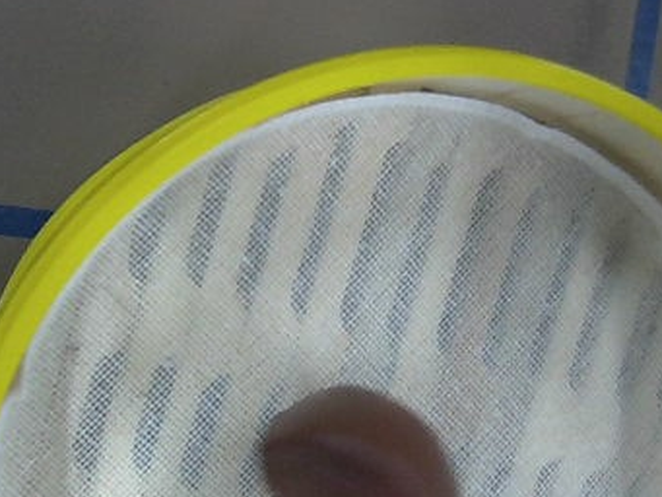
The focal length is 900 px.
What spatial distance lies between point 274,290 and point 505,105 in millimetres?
74

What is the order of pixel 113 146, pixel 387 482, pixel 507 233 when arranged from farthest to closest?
pixel 113 146 → pixel 507 233 → pixel 387 482

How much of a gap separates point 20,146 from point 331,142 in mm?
120

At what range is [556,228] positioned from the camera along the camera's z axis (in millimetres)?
249

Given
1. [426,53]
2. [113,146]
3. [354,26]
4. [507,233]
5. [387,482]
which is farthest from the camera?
[354,26]

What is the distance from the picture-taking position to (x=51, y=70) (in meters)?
0.293

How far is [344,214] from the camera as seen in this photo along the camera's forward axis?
23.3cm

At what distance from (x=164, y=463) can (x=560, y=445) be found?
0.111 metres

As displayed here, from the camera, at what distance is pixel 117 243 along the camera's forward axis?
21.5 centimetres

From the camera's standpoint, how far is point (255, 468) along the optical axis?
0.756 feet

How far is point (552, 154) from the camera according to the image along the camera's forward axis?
0.795ft

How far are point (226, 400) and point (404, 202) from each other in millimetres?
69

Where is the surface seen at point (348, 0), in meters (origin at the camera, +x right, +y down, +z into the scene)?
(0.006, -0.086, 0.319)

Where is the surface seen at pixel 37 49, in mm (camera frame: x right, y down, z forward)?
(-96, -65, 292)

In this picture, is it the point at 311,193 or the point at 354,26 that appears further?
the point at 354,26

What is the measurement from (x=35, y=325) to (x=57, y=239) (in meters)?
0.018

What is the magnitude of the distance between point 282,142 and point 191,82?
9.3 centimetres

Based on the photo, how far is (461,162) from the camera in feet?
0.789

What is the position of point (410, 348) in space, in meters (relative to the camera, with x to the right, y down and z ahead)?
(0.021, 0.027, 0.240)

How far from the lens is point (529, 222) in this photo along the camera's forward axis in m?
0.247

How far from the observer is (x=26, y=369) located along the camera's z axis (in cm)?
19.8

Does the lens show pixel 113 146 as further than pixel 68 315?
Yes

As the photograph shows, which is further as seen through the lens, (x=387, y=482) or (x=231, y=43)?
(x=231, y=43)
